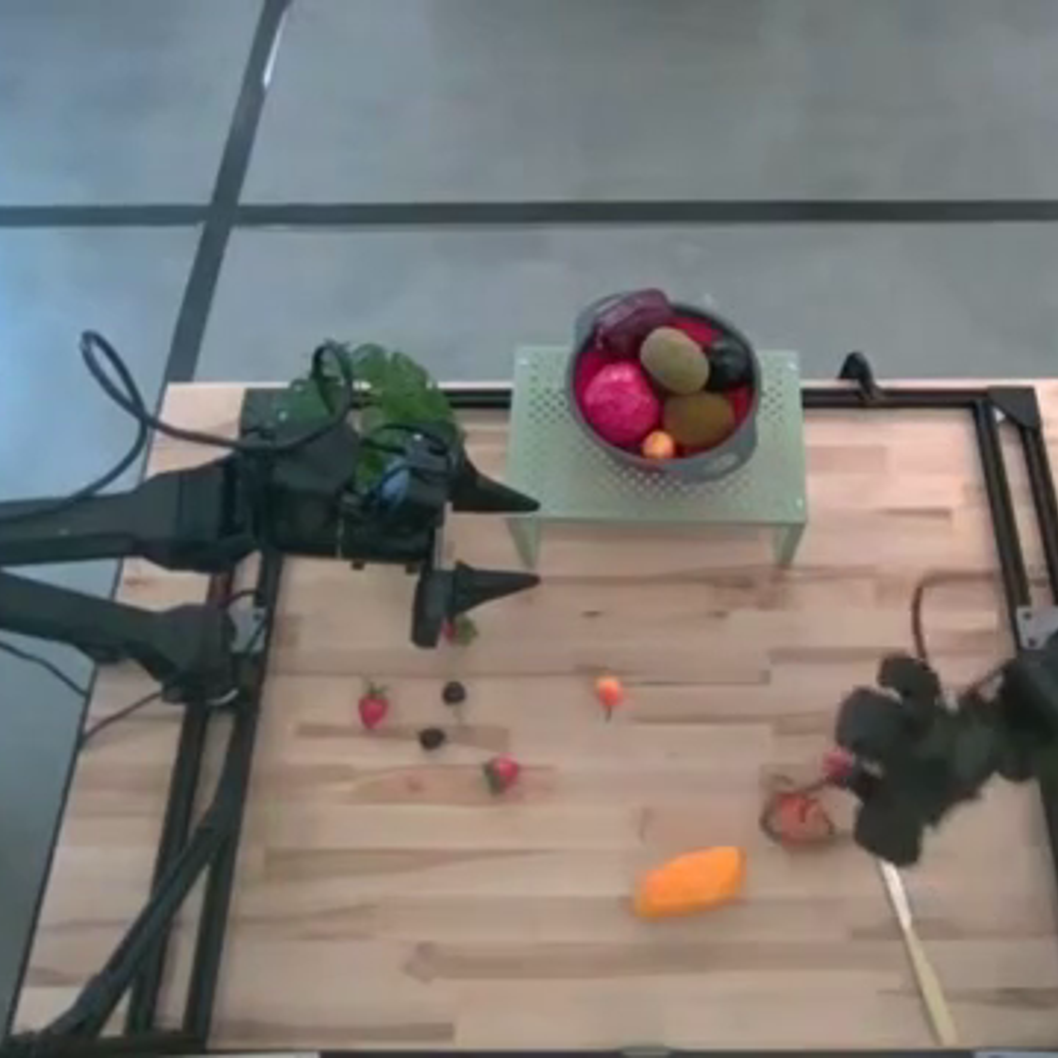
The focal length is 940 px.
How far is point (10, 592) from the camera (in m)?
0.776
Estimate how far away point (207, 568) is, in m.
0.688
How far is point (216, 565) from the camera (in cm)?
68.6
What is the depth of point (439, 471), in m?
0.685
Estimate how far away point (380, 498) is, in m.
0.710
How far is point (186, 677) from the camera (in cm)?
90.8
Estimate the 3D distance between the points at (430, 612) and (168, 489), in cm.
21.2
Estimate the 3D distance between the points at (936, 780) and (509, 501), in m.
0.398
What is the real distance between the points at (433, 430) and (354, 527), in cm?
11.0
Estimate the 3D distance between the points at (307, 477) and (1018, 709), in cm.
54.7
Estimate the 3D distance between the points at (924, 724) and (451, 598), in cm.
41.7
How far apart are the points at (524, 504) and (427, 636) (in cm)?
14.8
